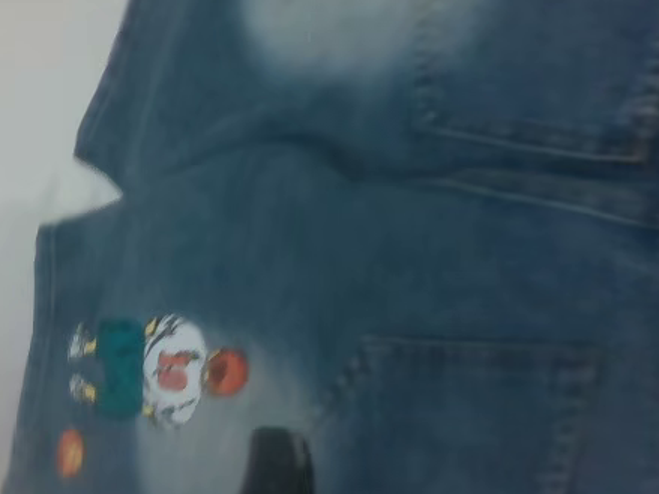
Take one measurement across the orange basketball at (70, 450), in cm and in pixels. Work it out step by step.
Actual span ≈ 2.8 cm
Opposite edges: (70, 430), (70, 476)
Span in the image = 476 - 430 = 46 px
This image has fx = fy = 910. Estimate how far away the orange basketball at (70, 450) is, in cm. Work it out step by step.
Depth = focal length × actual span / span in the image = 910 × 2.8 / 46 = 55.4 cm
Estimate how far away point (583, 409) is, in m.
0.35
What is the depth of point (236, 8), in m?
0.52
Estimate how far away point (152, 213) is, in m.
0.54
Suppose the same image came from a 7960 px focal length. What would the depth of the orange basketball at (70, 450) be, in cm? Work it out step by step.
Depth = focal length × actual span / span in the image = 7960 × 2.8 / 46 = 484.5 cm
